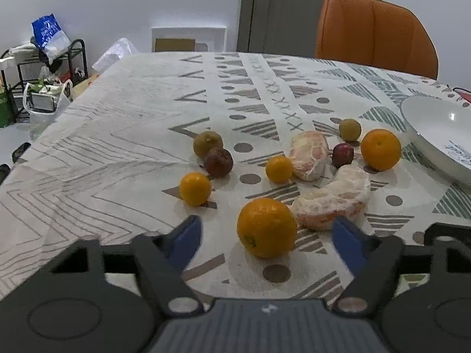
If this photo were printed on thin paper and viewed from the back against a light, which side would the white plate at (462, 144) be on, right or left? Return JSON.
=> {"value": "left"}
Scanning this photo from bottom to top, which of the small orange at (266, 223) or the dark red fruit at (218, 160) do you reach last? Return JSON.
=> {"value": "the dark red fruit"}
